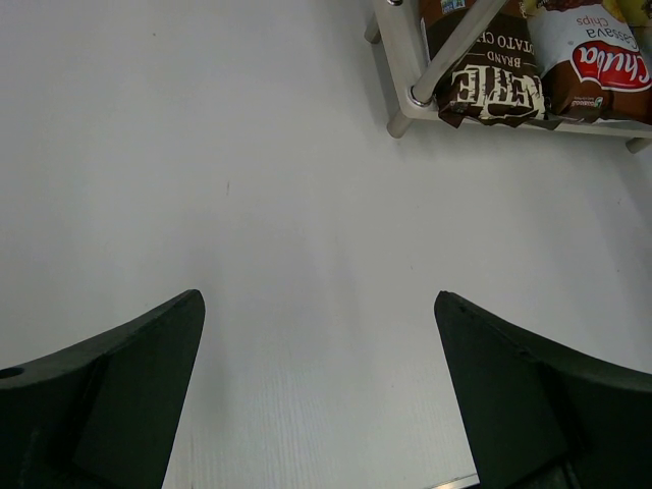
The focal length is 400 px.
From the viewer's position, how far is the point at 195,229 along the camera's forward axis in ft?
1.265

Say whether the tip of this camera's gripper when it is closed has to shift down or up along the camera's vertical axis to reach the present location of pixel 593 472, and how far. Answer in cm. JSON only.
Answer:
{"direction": "down", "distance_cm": 1.9}

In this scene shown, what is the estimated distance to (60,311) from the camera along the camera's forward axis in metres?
0.326

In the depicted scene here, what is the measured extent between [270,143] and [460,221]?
0.821 feet

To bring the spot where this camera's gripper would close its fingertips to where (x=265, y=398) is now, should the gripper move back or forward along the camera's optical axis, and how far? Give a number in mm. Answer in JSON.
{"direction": "forward", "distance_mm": 203}

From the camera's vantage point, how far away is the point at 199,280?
37.0 cm

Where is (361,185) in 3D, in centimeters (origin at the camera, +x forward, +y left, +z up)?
(46.5, -3.9, 7.3)

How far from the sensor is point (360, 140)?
0.490 meters

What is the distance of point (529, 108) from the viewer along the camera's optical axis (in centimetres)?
46.2

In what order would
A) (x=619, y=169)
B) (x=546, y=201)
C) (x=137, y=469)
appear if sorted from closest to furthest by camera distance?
(x=137, y=469) < (x=546, y=201) < (x=619, y=169)

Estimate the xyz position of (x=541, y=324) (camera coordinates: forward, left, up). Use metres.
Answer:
(0.476, -0.258, -0.092)

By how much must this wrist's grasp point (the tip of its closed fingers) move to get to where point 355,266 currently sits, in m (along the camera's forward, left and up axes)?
(0.276, -0.031, 0.000)

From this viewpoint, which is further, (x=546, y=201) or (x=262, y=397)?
(x=546, y=201)

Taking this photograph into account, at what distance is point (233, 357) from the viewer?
1.167ft

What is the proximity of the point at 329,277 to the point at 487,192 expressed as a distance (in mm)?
261

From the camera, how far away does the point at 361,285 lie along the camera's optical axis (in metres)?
0.420

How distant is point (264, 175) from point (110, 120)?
16.3 cm

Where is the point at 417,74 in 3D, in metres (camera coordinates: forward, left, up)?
(0.467, -0.106, 0.205)

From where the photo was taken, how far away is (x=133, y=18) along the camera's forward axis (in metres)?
0.451

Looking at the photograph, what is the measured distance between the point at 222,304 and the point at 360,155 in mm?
242

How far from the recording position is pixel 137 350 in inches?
3.74

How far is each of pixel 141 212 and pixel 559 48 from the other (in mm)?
515

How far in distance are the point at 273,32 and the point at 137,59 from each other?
175 mm

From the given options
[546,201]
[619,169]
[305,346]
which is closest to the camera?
[305,346]

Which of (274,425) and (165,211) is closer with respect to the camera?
(274,425)

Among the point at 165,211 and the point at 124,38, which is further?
the point at 124,38

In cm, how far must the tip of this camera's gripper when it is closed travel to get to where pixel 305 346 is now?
24.2
